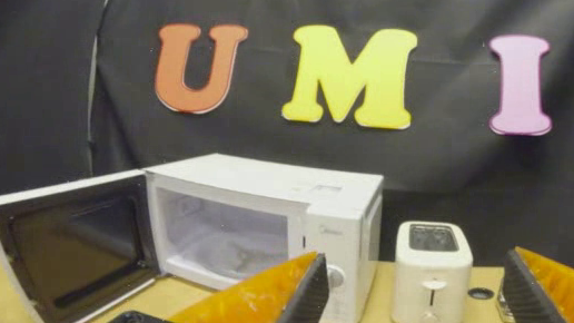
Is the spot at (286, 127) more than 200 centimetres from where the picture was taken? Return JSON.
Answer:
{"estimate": false}
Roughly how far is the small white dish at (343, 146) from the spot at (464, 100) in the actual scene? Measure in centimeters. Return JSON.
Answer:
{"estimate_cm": null}
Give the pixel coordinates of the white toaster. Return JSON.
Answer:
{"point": [432, 273]}
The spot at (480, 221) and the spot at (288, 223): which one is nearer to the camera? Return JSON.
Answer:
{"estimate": "spot at (288, 223)"}
